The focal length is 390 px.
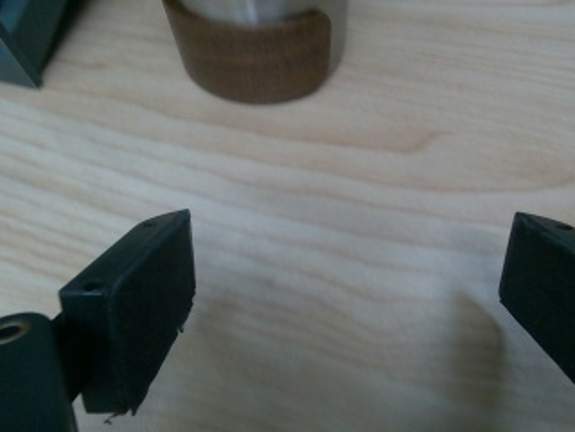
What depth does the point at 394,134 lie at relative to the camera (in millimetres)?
136

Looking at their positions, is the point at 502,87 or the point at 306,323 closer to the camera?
the point at 306,323

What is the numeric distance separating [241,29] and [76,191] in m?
0.074

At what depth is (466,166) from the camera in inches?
5.02

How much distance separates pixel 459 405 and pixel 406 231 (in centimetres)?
4.8

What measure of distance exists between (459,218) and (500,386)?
0.048m

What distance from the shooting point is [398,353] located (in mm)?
99

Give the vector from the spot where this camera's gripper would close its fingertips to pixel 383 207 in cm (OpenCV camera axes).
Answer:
(1.5, -0.9, 0.9)

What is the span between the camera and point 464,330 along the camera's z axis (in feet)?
0.332

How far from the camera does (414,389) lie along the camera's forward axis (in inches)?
3.74

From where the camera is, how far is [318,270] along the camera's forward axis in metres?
0.112

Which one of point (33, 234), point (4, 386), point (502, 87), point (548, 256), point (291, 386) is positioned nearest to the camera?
point (4, 386)

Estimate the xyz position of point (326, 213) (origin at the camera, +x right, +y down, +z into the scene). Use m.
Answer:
(0.012, -0.001, 0.121)

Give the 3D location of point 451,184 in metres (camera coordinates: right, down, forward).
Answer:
(0.054, -0.010, 0.124)

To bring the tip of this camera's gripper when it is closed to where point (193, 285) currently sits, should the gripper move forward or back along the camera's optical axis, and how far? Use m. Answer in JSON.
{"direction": "back", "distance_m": 0.023}

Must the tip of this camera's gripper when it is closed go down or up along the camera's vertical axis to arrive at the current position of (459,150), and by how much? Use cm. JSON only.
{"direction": "up", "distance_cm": 2.9}

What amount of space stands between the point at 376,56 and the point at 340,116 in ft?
0.120

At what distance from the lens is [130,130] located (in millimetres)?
143

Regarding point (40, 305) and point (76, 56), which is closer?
point (40, 305)

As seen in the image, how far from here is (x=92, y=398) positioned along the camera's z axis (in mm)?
65

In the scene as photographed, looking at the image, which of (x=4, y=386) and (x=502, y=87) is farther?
(x=502, y=87)

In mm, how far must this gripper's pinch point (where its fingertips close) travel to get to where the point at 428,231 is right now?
28

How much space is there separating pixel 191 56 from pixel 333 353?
0.357ft

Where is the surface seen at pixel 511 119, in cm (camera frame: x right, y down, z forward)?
(8.1, -3.5, 13.7)

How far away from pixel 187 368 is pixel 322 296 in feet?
0.130

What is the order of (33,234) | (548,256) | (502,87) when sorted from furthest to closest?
(502,87)
(33,234)
(548,256)

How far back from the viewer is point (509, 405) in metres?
0.092
